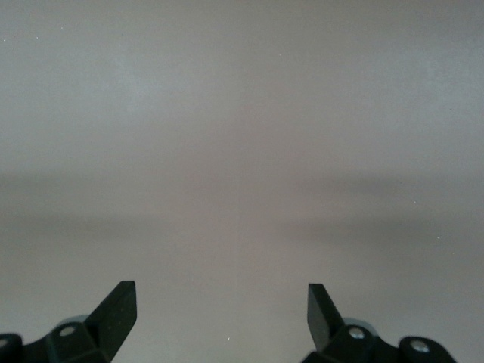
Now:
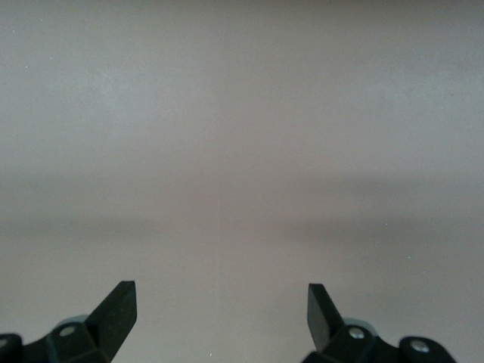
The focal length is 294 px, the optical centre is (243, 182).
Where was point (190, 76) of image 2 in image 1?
[208, 44]
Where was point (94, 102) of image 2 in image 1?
[107, 74]
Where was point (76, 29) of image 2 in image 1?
out of view
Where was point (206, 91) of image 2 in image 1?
[225, 61]
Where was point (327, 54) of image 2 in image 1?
[354, 18]
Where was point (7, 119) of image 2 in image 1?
[18, 93]
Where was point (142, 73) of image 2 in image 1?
[157, 43]
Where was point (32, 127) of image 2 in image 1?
[44, 102]
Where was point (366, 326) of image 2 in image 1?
on the gripper
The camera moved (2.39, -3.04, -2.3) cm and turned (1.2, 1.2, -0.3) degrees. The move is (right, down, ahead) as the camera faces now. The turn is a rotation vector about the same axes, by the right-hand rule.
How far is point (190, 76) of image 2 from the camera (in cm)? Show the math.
In image 1: (208, 44)
Lens distortion: small
Corrected for the turn = (208, 44) rotated by (-1.2, -1.2, 0.3) degrees = (203, 51)
Parallax in y = 51 − 76 = -25 px
Pixels from centre = 51 − 182 = -131 px
Depth = (focal length × move down − pixels from centre × move ahead) ÷ parallax = (294 × (-3.04) − (-131) × (-2.3)) ÷ (-25) = (-893.76 − 301.3) ÷ (-25) = -1195.06 ÷ (-25) = 47.8 cm
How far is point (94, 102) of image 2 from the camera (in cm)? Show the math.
In image 1: (107, 74)
Lens distortion: small
Corrected for the turn = (107, 74) rotated by (-1.2, -1.2, 0.3) degrees = (101, 79)
Parallax in y = 79 − 102 = -23 px
Pixels from centre = 79 − 182 = -103 px
Depth = (focal length × move down − pixels from centre × move ahead) ÷ parallax = (294 × (-3.04) − (-103) × (-2.3)) ÷ (-23) = (-893.76 − 236.9) ÷ (-23) = -1130.66 ÷ (-23) = 49.2 cm
